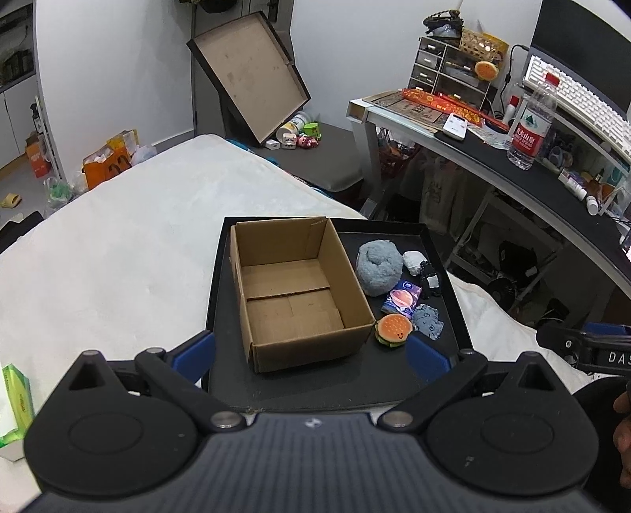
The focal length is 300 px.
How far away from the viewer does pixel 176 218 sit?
56.6cm

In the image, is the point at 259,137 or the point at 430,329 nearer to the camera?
the point at 430,329

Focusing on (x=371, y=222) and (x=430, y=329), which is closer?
(x=430, y=329)

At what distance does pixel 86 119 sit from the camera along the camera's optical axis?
1.031m

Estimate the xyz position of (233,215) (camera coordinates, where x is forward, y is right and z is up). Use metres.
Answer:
(0.589, -0.163, 0.102)

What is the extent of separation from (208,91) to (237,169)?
1.138 metres

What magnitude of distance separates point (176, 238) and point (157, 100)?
1.346 m

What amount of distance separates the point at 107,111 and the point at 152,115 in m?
0.290

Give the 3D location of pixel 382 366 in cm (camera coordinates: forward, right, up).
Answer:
(41.2, 10.5, -15.2)

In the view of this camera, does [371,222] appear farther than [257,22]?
No

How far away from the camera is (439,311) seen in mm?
491

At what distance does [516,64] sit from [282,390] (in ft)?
3.110

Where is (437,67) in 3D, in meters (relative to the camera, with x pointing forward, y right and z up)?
(0.606, 0.339, 0.533)

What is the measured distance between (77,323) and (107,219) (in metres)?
0.271

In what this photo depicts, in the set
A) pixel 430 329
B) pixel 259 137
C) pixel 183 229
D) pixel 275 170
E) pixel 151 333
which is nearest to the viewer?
pixel 151 333

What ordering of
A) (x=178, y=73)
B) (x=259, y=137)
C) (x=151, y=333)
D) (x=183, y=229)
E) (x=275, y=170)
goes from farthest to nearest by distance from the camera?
(x=178, y=73) > (x=259, y=137) > (x=275, y=170) > (x=183, y=229) > (x=151, y=333)

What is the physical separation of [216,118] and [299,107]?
30.53 inches

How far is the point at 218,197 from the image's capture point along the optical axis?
626mm

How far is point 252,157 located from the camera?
2.417 ft

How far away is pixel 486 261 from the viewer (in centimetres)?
87.0

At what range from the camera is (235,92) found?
2.467ft

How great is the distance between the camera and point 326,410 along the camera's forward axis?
1.165ft

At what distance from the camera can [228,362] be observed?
38.4cm
